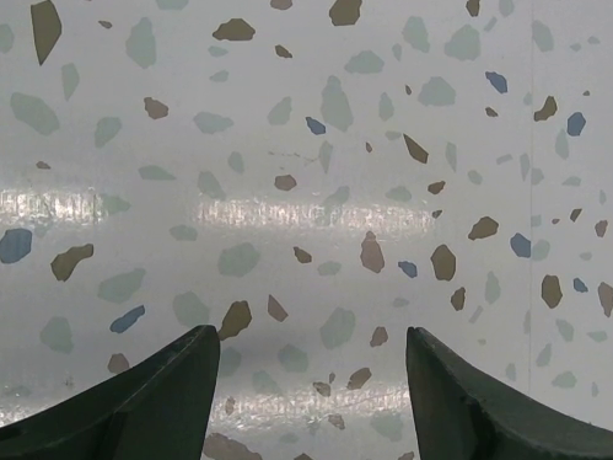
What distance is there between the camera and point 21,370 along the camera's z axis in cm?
20.0

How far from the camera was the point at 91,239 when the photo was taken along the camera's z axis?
0.687 ft

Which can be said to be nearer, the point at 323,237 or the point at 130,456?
the point at 130,456

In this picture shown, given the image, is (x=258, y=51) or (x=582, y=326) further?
(x=582, y=326)

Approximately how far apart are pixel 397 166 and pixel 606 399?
188mm

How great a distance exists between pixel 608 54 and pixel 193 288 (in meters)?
0.276

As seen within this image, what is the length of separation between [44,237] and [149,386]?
0.452 feet

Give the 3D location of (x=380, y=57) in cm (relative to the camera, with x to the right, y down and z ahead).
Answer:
(3.8, -8.8, 24.6)

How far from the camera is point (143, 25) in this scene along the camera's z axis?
0.220 meters

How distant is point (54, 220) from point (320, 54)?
14.2 centimetres

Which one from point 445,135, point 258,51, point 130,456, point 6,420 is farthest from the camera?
point 445,135

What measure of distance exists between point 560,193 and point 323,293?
0.152 meters

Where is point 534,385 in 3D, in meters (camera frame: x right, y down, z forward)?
(0.129, 0.087, 0.256)

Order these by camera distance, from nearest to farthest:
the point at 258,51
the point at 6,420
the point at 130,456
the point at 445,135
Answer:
the point at 130,456, the point at 6,420, the point at 258,51, the point at 445,135

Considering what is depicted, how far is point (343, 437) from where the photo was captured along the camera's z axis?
229 mm

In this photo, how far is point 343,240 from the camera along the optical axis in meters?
0.236

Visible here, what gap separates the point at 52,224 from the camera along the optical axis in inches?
8.12

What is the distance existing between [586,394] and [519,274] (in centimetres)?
8.5

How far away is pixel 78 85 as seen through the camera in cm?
21.3

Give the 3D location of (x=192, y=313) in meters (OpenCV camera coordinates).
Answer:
(-0.051, 0.037, 0.217)

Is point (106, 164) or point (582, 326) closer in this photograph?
point (106, 164)

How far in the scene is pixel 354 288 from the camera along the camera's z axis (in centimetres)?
23.5

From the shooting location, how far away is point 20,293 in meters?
0.202
